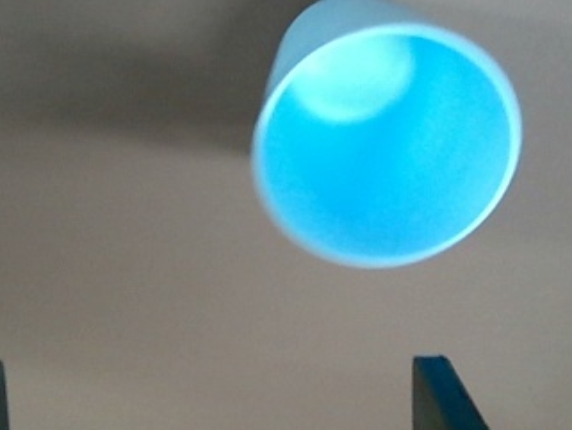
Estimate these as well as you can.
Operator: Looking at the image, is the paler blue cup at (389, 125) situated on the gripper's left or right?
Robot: right
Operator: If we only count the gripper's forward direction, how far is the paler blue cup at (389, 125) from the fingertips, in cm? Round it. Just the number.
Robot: 11
